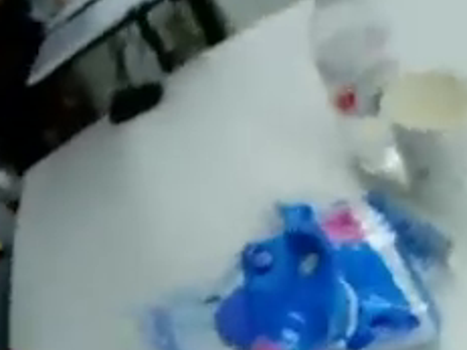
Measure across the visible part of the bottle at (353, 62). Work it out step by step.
Physical size ≈ 5.3 cm
Edge pixels: (319, 69), (391, 56)
Apparent size = √((391 − 319)² + (69 − 56)²) = 73 px
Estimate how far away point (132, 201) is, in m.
0.477
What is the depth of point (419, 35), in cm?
50.2
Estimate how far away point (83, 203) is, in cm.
52.6
